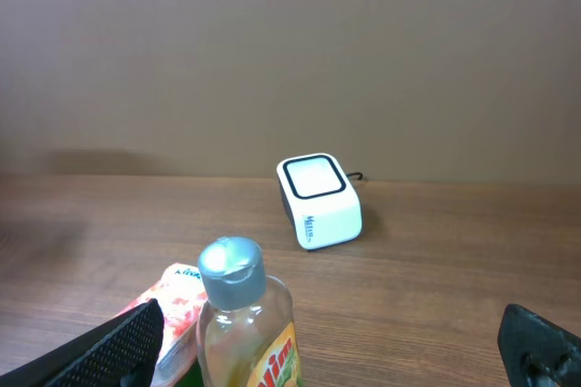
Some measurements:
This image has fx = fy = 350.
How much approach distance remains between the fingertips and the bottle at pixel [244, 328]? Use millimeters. 58 mm.
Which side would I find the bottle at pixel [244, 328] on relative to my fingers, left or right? Left.
